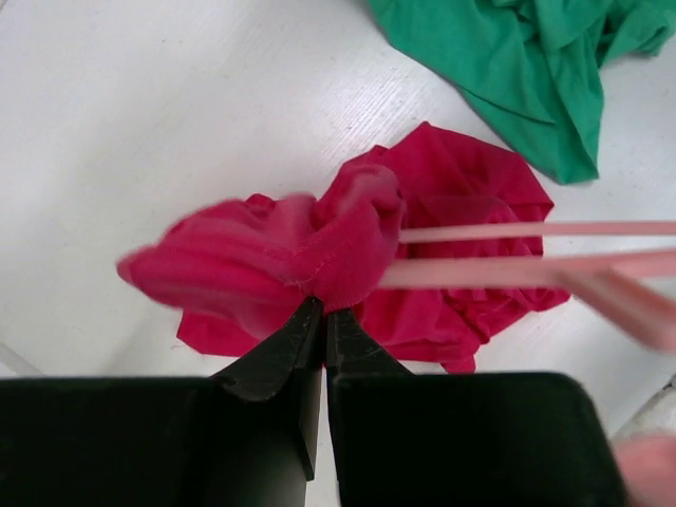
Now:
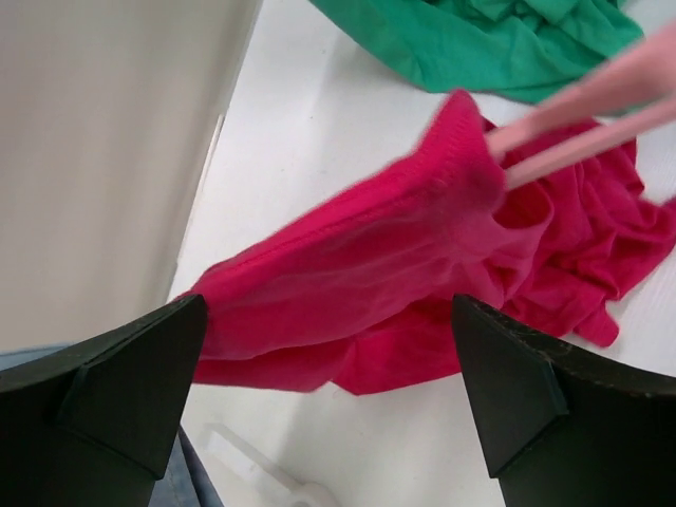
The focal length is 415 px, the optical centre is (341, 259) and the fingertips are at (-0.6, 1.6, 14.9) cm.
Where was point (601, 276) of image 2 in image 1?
[481, 326]
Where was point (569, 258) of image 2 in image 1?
[464, 303]
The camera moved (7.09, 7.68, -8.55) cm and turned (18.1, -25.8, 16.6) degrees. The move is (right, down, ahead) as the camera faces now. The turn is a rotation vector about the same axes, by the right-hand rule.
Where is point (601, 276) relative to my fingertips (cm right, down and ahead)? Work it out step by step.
Match in image 1: (481, 326)
Lens distortion: small
Without the rotation = (481, 326) rotated by (-18.1, 25.8, -16.6) degrees = (831, 424)
Disparity in x = 831 - 601 = 230 px
Pixels from centre = 831 - 341 = 490 px
Depth = (focal length · move right - pixels from centre · move ahead) / disparity = (415 · 7.09 - 490 · (-8.55)) / 230 = (2942.35 - (-4189.5)) / 230 = 7131.85 / 230 = 31.0 cm
Right of the camera ≈ 19.7 cm
Down from the camera ≈ 1.3 cm
Offset = (right, down, depth) - fingertips = (19.7, 1.3, 31.0) - (-0.6, 1.6, 14.9) = (20.3, -0.3, 16.1) cm
Is that point where the fingertips would close? no
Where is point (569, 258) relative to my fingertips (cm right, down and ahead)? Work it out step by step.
Match in image 1: (464, 303)
Lens distortion: small
Without the rotation = (464, 303) rotated by (-18.1, 25.8, -16.6) degrees = (779, 394)
Disparity in x = 779 - 569 = 210 px
Pixels from centre = 779 - 341 = 438 px
Depth = (focal length · move right - pixels from centre · move ahead) / disparity = (415 · 7.09 - 438 · (-8.55)) / 210 = (2942.35 - (-3744.9)) / 210 = 6687.25 / 210 = 31.8 cm
Right of the camera ≈ 17.7 cm
Down from the camera ≈ -0.1 cm
Offset = (right, down, depth) - fingertips = (17.7, -0.1, 31.8) - (-0.6, 1.6, 14.9) = (18.3, -1.7, 16.9) cm
Is that point where the fingertips would close? no
